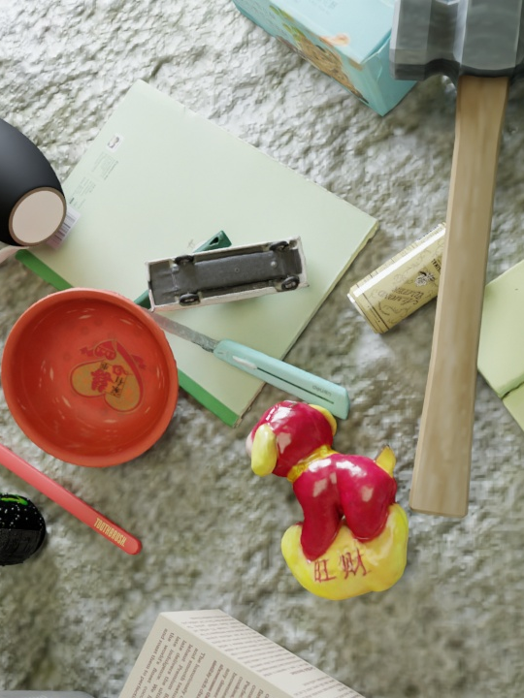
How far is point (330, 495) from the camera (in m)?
0.536
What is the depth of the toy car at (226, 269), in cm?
63.5
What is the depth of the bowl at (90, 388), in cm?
64.6
